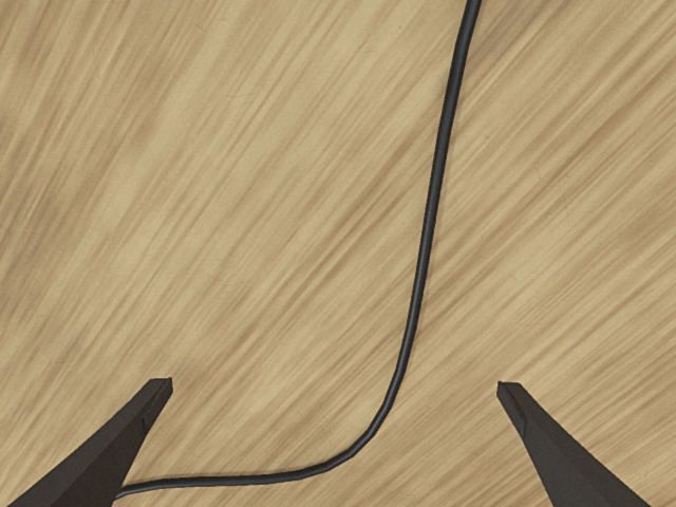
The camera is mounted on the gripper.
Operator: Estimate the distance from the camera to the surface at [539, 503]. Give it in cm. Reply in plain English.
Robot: Depth: 31.7 centimeters.
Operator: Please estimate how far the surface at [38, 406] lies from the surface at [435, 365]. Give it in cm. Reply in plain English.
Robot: 24.9 centimeters or so.
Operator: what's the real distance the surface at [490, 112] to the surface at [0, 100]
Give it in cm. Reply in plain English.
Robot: The distance is about 23.1 centimeters.
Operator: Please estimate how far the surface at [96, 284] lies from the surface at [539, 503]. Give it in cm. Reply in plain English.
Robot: About 31.0 centimeters apart.
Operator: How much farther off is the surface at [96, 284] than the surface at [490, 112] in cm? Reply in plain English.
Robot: 4.5 centimeters.
